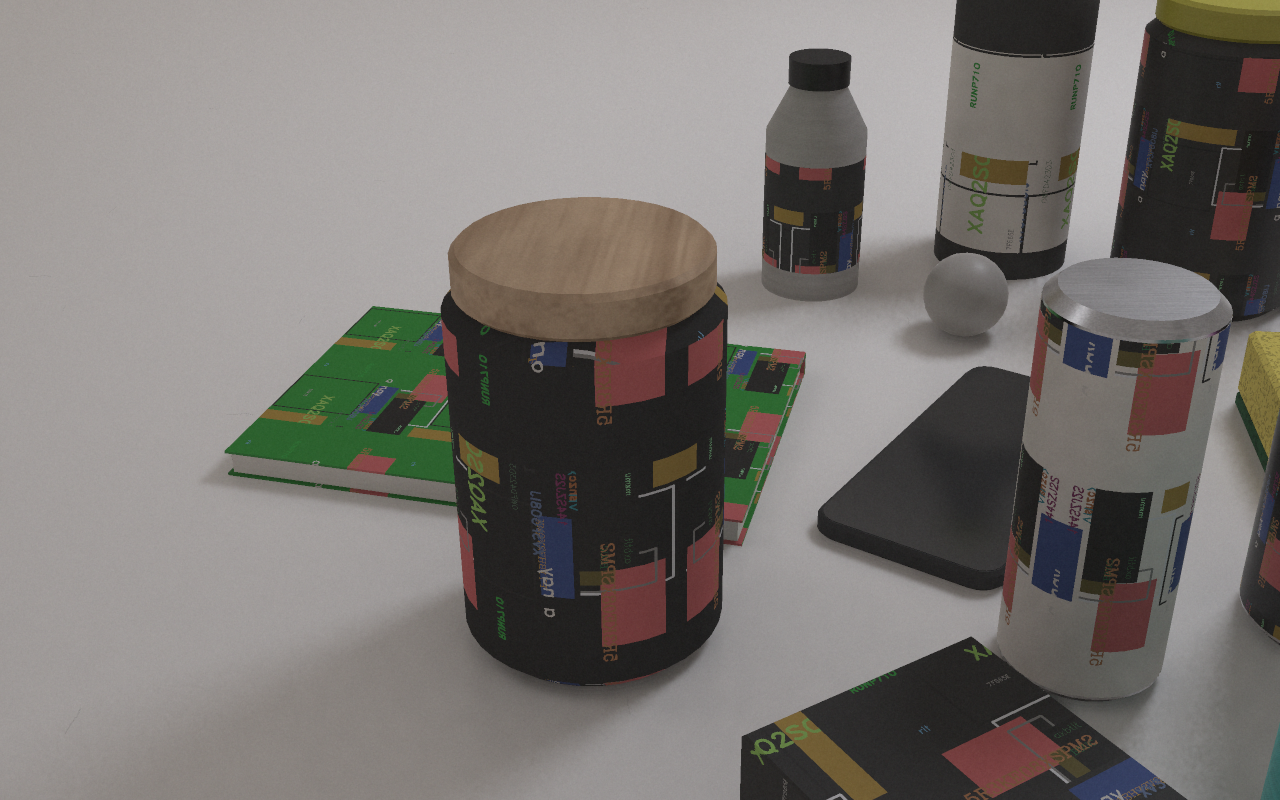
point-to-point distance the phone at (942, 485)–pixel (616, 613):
7 inches
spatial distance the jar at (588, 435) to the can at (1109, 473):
6 inches
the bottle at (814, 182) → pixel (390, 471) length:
10 inches
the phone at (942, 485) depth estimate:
22 inches
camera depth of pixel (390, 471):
23 inches
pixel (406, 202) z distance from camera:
34 inches
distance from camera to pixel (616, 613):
18 inches
